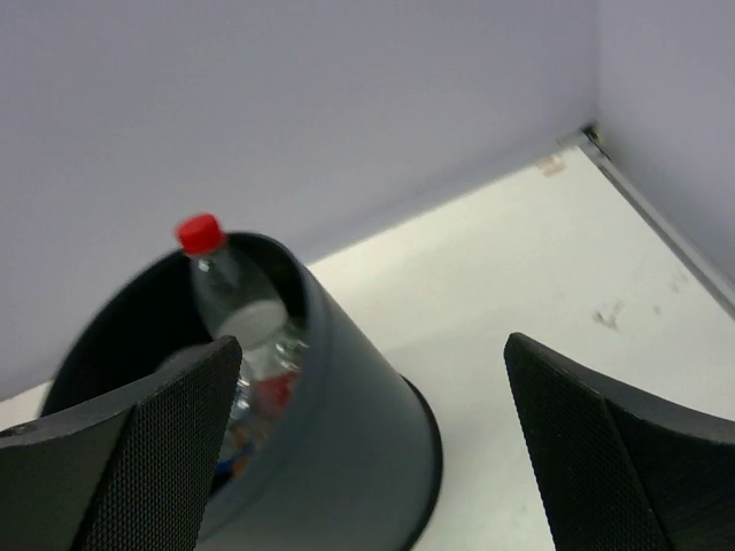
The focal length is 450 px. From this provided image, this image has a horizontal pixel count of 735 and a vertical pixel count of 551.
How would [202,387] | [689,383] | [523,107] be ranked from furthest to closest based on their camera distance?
[523,107], [689,383], [202,387]

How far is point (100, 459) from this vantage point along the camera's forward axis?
75 millimetres

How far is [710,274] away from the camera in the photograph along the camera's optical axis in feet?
1.52

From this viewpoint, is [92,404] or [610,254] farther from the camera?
[610,254]

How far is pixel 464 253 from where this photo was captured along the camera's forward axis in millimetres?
588

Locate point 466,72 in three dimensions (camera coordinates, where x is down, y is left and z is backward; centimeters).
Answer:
(-25.7, -11.0, -54.9)

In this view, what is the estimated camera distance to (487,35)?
0.52 meters

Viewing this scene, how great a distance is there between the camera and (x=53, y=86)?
0.48 meters

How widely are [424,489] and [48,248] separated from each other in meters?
0.59

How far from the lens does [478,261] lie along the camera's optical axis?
57.2cm

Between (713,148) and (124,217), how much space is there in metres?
0.69

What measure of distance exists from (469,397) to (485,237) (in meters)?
0.22

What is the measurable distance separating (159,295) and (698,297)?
50.9cm

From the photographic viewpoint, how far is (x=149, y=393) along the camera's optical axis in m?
0.10

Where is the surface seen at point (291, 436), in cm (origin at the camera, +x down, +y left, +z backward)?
(8.3, 4.6, -24.2)

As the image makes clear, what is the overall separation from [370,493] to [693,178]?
1.490 ft

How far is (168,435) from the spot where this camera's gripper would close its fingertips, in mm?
69

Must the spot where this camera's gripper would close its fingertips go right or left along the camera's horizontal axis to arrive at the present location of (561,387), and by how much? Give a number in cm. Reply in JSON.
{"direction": "right", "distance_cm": 4.6}

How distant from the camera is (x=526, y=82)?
0.57 metres

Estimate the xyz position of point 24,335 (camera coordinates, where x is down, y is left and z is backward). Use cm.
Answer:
(8.6, 57.1, -72.3)

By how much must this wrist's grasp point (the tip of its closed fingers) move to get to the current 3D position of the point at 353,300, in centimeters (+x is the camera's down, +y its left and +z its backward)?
(0.6, 3.1, -46.5)

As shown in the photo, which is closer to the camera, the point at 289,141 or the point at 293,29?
the point at 293,29

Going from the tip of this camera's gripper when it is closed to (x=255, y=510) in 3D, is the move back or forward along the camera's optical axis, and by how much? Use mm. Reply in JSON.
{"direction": "forward", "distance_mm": 95}

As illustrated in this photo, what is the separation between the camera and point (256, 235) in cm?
33.6

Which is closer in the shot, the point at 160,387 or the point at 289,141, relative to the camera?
the point at 160,387

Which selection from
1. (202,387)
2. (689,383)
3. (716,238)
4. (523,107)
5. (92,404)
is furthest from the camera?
(523,107)

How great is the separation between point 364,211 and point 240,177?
0.18 metres
